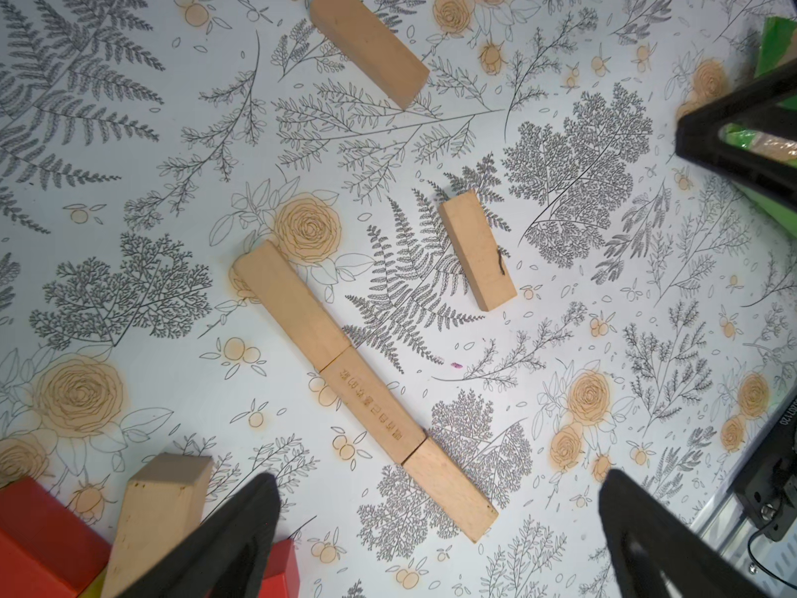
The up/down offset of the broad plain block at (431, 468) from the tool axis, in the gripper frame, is 10.3 centimeters down.
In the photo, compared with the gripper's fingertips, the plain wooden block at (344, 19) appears higher.
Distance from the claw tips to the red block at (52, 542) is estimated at 20.8 centimeters.
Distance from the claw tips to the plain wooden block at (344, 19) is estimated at 24.1 centimeters.
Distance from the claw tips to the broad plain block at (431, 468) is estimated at 13.3 centimeters.
